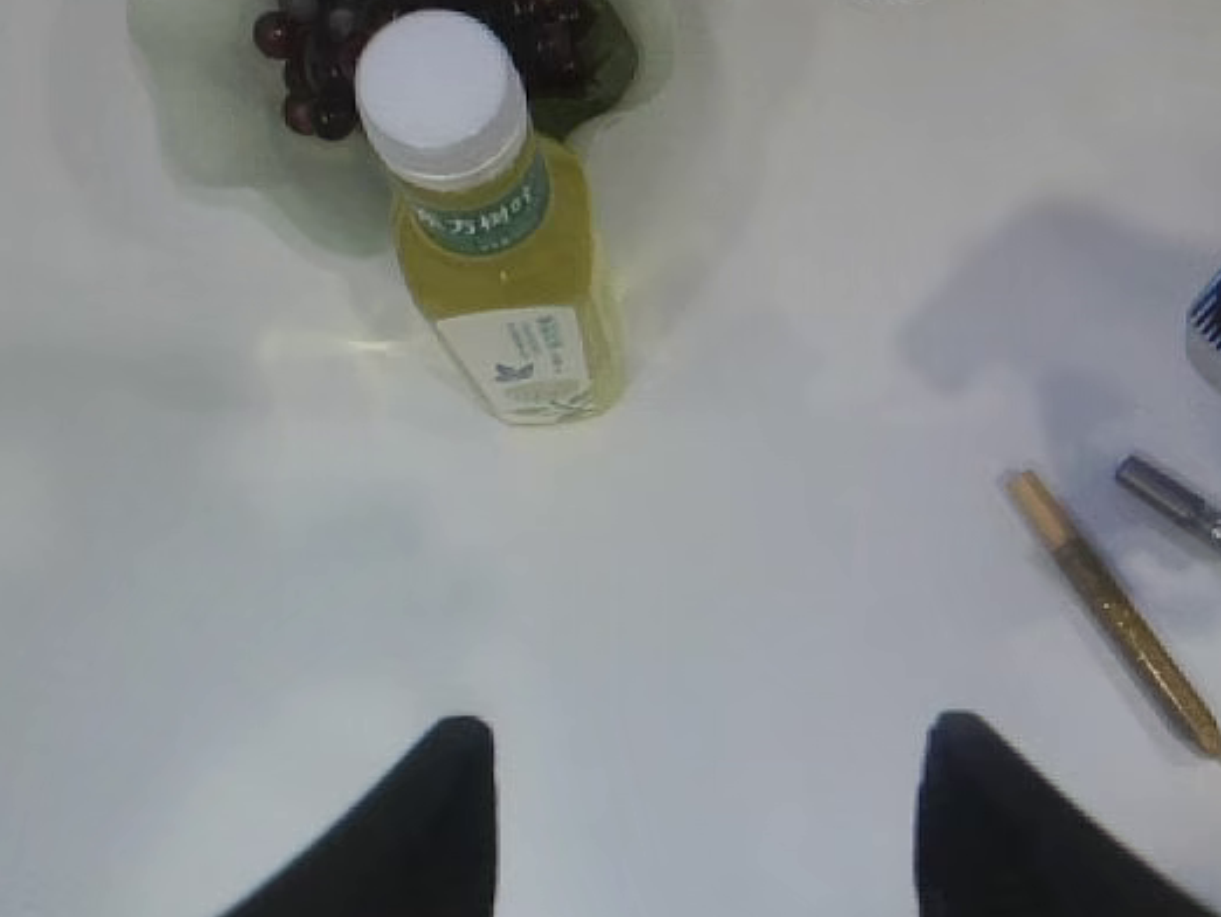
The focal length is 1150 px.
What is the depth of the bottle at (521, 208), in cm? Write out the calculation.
Physical size ≈ 5.9 cm
Opposite edges: (396, 242), (589, 191)
Apparent size = √((589 - 396)² + (242 - 191)²) = 200 px
Depth = focal length × physical size / apparent size = 1150 × 5.9 / 200 = 33.9 cm
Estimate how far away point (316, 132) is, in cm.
48.0
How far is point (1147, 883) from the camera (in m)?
0.087
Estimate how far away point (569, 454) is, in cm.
47.1
